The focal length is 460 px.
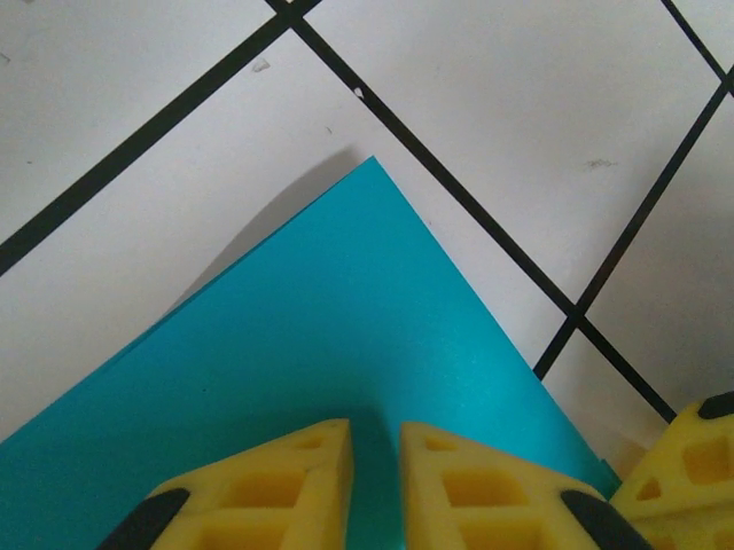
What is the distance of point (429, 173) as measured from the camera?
4.22 inches

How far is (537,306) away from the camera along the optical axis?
0.373 ft

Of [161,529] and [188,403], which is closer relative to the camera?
[161,529]

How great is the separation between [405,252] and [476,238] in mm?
22

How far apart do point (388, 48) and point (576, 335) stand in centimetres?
8.5

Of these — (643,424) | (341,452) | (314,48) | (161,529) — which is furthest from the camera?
(643,424)

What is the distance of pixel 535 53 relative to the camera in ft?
0.396

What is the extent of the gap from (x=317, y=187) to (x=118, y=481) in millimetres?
67

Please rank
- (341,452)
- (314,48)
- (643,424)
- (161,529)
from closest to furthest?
(161,529), (341,452), (314,48), (643,424)

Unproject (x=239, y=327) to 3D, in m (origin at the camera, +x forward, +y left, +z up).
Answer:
(0.086, 0.024, -0.009)

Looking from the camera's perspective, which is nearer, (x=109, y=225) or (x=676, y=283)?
(x=109, y=225)

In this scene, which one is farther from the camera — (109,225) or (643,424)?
(643,424)

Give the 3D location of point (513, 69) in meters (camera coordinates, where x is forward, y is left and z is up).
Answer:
(0.118, -0.039, 0.055)

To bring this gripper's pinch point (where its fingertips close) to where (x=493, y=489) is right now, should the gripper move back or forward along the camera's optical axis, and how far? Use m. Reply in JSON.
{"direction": "back", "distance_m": 0.021}

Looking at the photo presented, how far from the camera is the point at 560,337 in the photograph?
0.115m

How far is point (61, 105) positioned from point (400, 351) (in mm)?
81

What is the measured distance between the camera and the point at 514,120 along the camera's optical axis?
11.7cm

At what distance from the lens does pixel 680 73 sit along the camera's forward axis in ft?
0.455

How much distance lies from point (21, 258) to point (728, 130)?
19.4cm

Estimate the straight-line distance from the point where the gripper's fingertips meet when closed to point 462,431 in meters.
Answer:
0.022

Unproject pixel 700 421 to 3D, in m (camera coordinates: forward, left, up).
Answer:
(0.106, -0.079, -0.034)

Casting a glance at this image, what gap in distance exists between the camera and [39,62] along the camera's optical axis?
83mm

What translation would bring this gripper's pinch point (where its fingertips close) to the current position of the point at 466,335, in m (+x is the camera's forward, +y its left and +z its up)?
(0.009, -0.021, 0.021)

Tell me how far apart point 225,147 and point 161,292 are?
0.032 meters

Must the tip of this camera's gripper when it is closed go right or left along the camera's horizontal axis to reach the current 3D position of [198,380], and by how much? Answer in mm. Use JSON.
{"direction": "left", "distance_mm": 32}

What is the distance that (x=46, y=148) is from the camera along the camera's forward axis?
3.23 inches

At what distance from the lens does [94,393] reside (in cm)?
7.8
